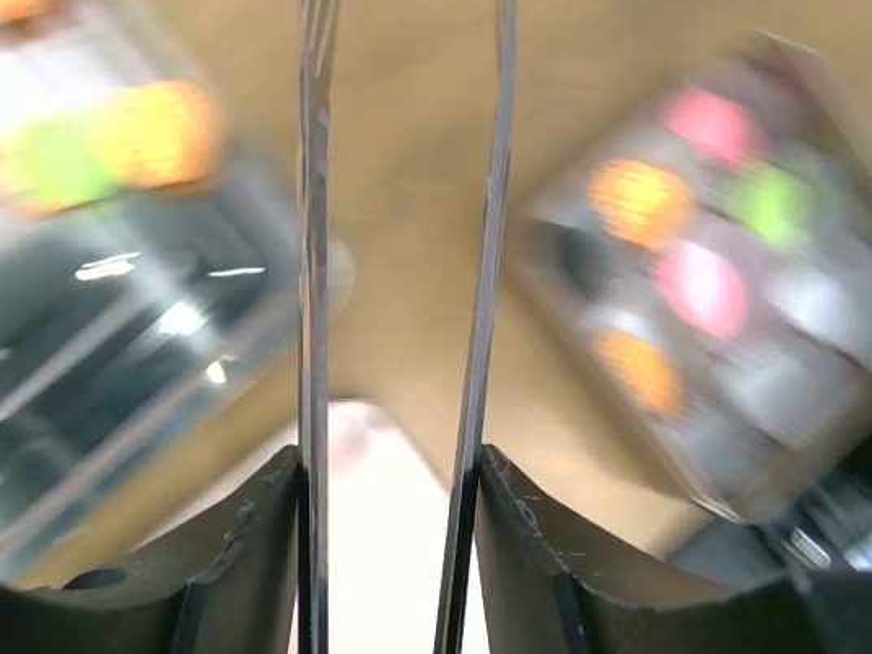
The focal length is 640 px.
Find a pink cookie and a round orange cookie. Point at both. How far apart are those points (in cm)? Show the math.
Pink cookie: at (718, 127), depth ≈ 36.4 cm
Round orange cookie: at (160, 135), depth ≈ 31.2 cm
Gap in the image plane ≈ 30.3 cm
Depth gap = 36.4 − 31.2 = 5.2 cm
Straight-line distance = √(gap in the image plane² + depth gap²) = √(30.3² + 5.2²) = 30.7 cm
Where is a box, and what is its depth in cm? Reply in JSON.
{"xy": [718, 262], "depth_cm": 36.2}
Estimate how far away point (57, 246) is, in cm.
32.2
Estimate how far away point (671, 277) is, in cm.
35.8
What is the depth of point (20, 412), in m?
0.32
